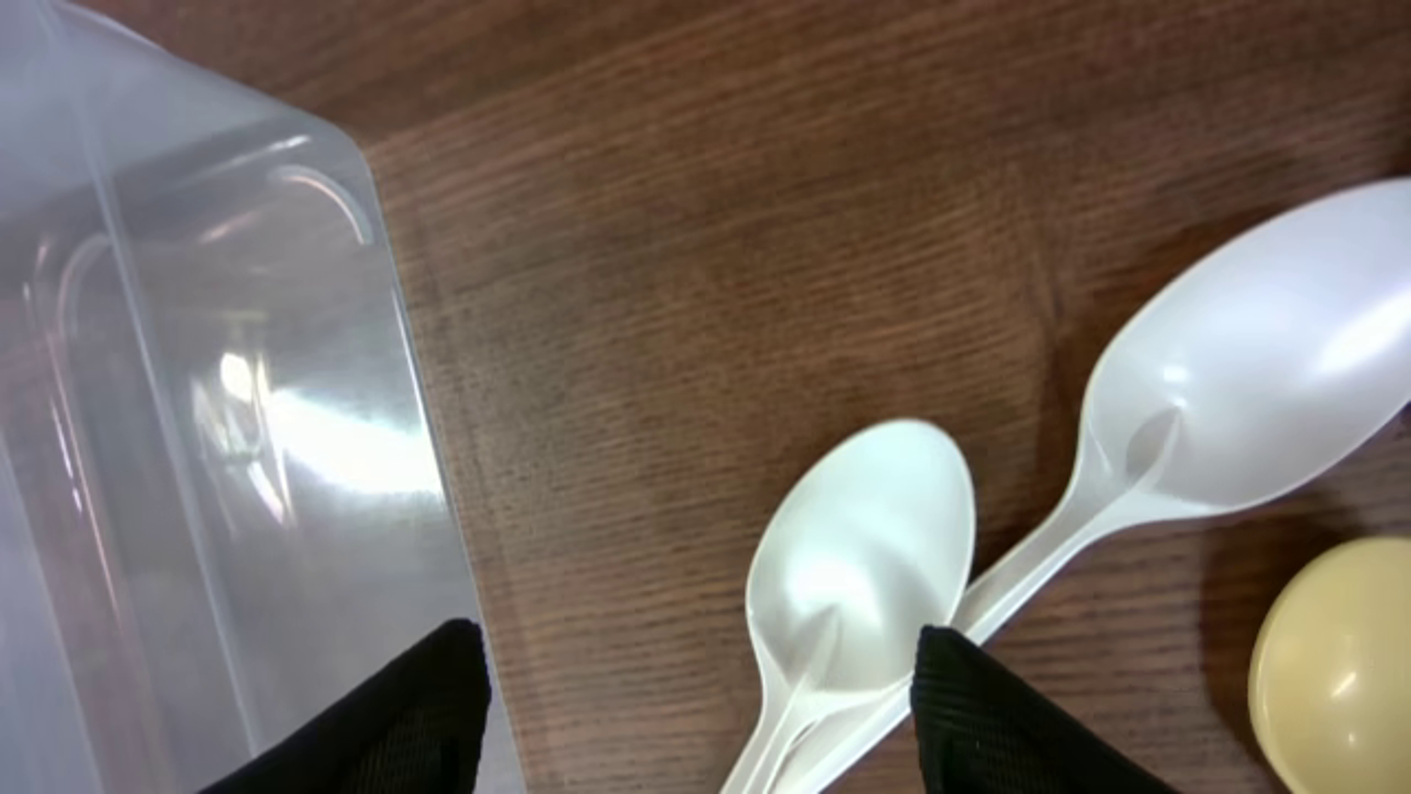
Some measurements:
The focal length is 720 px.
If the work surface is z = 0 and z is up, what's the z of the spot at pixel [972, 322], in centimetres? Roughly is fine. 0 cm
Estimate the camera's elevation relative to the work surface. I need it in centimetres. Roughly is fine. 14 cm
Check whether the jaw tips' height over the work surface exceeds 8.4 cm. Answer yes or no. no
